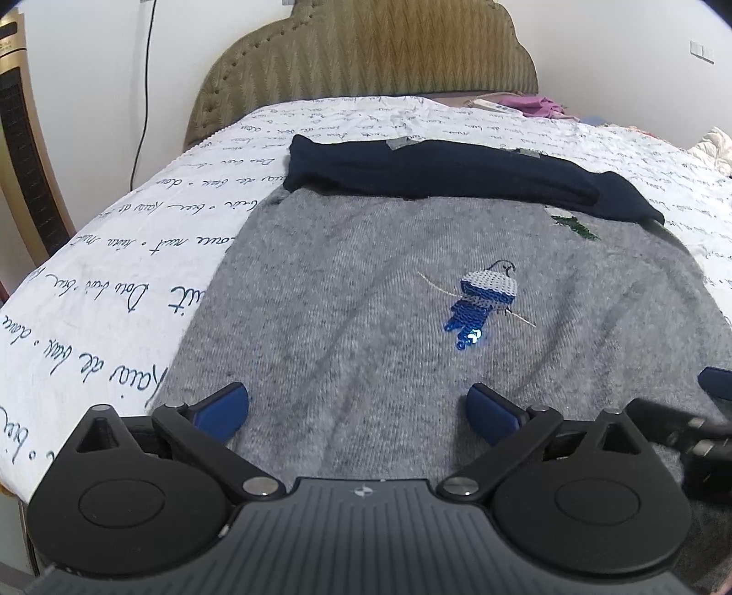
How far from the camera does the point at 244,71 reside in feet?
2.542

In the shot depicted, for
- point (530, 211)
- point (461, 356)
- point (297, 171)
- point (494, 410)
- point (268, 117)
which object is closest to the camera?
point (494, 410)

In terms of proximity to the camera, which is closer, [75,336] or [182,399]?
[182,399]

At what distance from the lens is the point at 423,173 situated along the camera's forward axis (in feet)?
1.032

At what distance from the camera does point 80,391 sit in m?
0.141

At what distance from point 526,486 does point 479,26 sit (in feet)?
6.237

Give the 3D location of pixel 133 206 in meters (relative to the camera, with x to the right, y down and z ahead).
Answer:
(-0.263, -0.115, 0.318)

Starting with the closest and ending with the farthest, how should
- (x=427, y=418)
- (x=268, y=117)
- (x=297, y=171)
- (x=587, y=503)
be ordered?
(x=587, y=503)
(x=427, y=418)
(x=297, y=171)
(x=268, y=117)

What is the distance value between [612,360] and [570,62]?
2.465 meters

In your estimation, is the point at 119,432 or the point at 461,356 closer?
the point at 119,432

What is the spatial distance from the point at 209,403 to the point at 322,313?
8.4cm

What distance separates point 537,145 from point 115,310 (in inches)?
24.69

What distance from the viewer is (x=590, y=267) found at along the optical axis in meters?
0.201

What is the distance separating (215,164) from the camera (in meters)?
0.408

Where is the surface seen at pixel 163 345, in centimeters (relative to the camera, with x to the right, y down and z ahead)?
(-11.2, 2.3, 17.0)

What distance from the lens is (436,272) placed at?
202 millimetres

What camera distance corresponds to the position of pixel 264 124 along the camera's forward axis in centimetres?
59.0

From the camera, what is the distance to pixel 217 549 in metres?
0.041

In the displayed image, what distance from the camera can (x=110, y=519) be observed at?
3.9 centimetres

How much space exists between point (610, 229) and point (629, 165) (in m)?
0.405

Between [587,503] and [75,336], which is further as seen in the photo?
[75,336]

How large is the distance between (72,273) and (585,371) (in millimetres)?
389

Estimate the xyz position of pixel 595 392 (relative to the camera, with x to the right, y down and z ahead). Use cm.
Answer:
(11.2, 4.1, 13.0)
